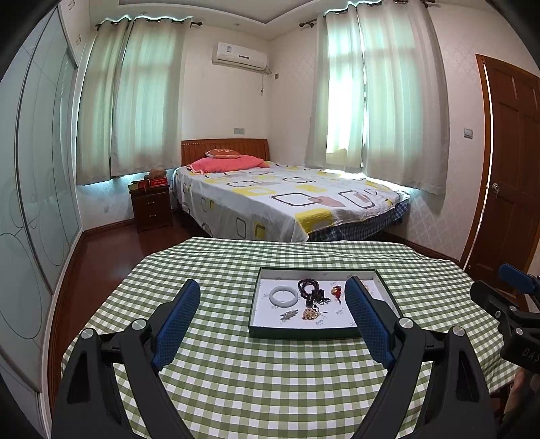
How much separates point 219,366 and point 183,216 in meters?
2.41

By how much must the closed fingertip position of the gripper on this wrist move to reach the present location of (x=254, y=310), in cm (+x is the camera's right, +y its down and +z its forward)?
(-4.0, 14.9, 29.1)

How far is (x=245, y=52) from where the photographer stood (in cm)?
218.5

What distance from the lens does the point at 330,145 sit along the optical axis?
2116 millimetres

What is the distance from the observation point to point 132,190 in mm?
1778

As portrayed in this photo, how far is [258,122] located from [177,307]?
3.28 m

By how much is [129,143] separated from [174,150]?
0.58 metres

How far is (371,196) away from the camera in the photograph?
141.0 cm

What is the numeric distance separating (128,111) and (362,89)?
255.7cm

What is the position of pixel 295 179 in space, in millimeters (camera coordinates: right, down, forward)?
(192, -401, 1732)

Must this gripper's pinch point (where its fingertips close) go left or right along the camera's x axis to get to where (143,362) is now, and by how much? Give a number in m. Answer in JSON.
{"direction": "left", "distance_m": 0.046}

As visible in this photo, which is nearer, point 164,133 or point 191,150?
point 164,133

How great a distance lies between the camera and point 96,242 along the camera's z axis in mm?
1661

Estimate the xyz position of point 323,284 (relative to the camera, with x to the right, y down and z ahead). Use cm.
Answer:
(13.5, 15.6, 52.8)

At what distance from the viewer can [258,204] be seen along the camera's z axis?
3.289 ft

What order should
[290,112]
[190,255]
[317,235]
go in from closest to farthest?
1. [190,255]
2. [317,235]
3. [290,112]

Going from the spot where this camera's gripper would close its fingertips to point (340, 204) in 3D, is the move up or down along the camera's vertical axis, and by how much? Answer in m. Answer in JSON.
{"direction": "up", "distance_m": 0.156}

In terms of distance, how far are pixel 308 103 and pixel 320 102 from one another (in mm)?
314

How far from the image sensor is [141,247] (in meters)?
1.68

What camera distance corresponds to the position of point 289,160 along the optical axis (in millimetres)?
2826

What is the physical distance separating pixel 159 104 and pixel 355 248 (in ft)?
8.34

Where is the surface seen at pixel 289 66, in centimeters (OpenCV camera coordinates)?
(23.9, -231.3, 234.5)

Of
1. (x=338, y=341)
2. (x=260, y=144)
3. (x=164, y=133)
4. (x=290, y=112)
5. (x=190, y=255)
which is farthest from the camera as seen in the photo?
(x=260, y=144)

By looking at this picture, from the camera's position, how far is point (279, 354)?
330 millimetres

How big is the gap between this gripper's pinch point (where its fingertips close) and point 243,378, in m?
0.27

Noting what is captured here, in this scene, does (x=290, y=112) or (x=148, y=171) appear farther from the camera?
(x=290, y=112)

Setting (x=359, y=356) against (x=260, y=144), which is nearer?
(x=359, y=356)
